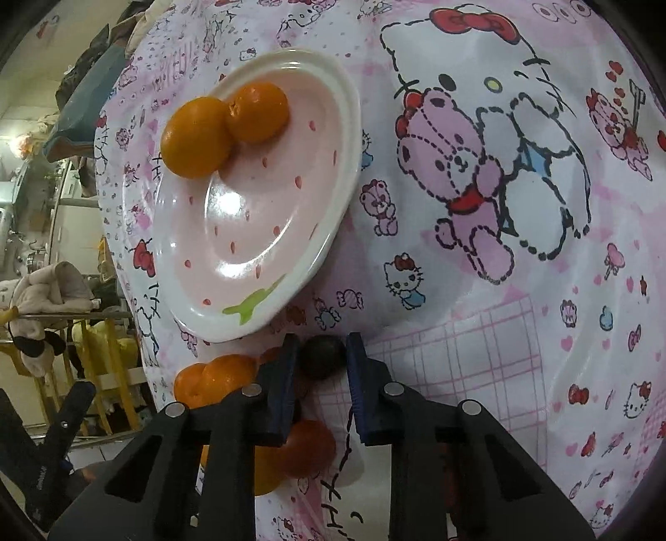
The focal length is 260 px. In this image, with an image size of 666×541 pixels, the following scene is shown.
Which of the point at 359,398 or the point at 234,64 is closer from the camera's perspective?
the point at 359,398

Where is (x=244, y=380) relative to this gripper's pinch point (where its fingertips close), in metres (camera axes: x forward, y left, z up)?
(0.002, 0.045, -0.021)

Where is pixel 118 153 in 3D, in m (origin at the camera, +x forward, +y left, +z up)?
(0.287, 0.341, 0.206)

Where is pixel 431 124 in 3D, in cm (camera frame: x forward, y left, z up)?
(8.2, -4.3, 6.1)

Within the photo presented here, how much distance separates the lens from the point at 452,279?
3.41 inches

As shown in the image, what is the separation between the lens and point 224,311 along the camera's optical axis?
0.143m

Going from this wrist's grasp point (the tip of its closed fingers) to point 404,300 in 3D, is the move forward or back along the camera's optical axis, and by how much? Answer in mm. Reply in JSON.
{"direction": "back", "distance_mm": 31}

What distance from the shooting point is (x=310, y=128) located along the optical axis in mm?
133

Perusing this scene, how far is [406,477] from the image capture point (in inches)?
1.77

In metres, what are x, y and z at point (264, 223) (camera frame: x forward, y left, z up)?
(0.151, 0.035, 0.033)

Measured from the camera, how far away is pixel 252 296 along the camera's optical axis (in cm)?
13.8

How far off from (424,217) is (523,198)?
40 millimetres

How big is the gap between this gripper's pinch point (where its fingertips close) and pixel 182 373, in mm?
114

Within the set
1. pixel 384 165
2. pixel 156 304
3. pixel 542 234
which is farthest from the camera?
pixel 156 304

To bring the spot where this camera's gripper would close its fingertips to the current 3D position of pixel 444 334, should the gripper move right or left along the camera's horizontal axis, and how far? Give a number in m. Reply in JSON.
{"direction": "right", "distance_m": 0.045}

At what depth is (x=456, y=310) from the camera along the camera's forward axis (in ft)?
0.283

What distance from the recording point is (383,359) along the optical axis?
0.346 ft

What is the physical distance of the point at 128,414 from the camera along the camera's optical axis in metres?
1.017

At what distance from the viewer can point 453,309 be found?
3.43 inches

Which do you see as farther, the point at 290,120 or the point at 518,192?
the point at 290,120

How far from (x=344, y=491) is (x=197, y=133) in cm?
23.3

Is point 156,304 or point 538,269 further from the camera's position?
point 156,304

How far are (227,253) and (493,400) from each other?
17.4cm

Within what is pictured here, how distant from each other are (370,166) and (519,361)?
0.102 meters

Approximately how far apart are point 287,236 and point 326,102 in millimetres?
78

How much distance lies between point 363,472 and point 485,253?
0.118 meters

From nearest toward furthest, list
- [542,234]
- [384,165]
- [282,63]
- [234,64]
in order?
[542,234], [384,165], [282,63], [234,64]
